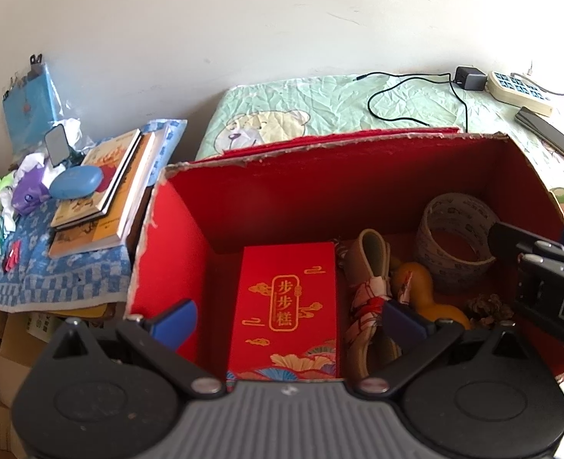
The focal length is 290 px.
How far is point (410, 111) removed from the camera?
0.415 meters

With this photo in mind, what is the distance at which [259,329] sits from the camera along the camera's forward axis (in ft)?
0.687

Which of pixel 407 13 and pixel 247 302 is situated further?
pixel 407 13

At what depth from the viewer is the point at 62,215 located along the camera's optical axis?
0.392m

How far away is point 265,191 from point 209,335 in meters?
0.142

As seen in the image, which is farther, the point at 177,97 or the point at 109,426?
the point at 177,97

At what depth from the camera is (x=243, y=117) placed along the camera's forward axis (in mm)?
483

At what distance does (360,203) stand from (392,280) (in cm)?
7.3

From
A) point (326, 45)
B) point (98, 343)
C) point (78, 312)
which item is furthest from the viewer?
point (326, 45)

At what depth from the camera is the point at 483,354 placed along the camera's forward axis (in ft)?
0.200

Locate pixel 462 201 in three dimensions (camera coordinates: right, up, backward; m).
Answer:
(0.177, 0.028, -0.236)

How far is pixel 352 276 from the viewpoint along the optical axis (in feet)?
0.780

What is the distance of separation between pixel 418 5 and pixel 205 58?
0.442 m

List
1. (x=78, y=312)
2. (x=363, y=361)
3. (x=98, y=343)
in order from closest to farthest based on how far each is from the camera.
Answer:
(x=98, y=343) < (x=363, y=361) < (x=78, y=312)

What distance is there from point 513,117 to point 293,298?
0.536 metres

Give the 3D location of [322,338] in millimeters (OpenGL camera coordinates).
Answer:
(30, -80, -196)

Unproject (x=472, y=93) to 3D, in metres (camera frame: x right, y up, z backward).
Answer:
(0.384, 0.278, -0.430)

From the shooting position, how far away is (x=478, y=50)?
356mm

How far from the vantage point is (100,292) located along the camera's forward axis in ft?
1.063

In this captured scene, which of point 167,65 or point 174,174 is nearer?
point 174,174

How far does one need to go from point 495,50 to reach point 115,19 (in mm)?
778

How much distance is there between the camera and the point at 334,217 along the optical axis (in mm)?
260

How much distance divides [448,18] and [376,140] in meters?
0.412
